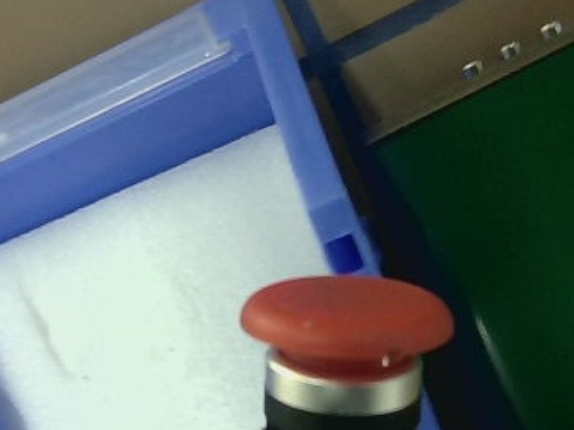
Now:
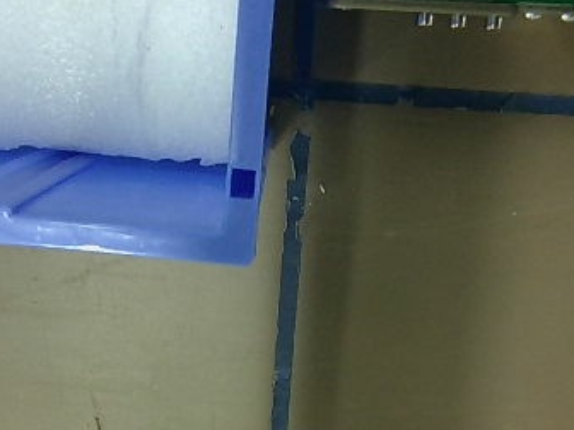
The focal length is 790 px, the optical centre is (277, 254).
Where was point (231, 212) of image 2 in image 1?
out of view
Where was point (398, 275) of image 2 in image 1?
out of view
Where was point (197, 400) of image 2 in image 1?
out of view
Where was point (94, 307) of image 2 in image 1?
out of view
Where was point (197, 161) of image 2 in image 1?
out of view
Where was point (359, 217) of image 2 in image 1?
out of view
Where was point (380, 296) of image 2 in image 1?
out of view
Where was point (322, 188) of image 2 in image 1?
out of view
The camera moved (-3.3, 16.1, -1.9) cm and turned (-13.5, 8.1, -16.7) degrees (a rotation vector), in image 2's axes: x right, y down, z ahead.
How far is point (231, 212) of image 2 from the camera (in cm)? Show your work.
Match in image 1: out of view, so can't triangulate
Estimated depth ≈ 28.2 cm
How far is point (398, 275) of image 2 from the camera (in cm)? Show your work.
Match in image 1: out of view, so can't triangulate
Estimated depth ≈ 42.0 cm
